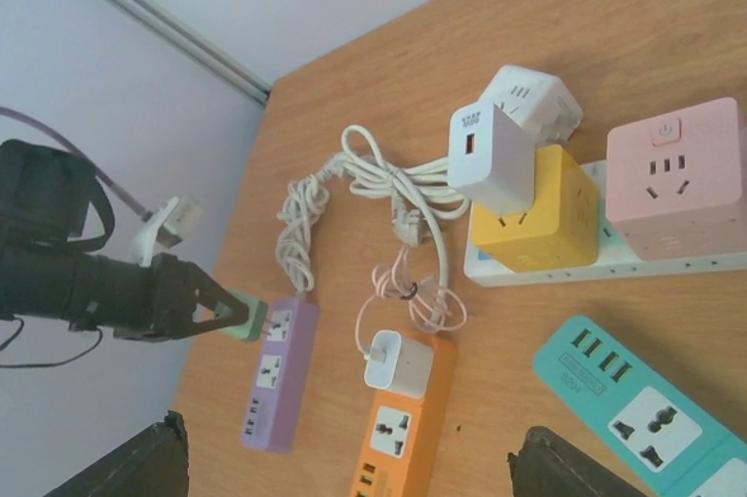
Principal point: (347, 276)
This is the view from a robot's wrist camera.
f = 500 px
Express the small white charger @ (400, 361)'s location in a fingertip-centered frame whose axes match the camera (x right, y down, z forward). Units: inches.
[1.4, 1.1, 10.2]
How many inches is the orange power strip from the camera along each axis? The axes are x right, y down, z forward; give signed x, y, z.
[1.5, 5.4, 14.7]
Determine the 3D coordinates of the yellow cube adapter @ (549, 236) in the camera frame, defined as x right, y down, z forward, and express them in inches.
[4.6, -0.9, 11.3]
